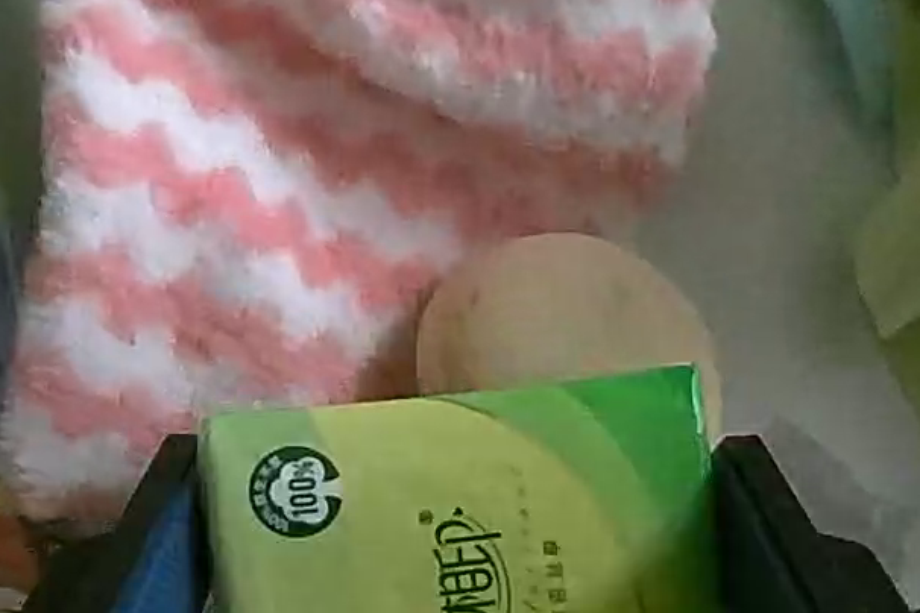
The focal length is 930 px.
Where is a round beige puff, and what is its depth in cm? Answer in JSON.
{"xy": [554, 305], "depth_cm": 14.3}
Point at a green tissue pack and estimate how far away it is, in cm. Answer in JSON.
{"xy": [437, 578], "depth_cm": 10.4}
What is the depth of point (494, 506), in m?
0.106
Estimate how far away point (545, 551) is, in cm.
10.6
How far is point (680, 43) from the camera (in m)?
0.146
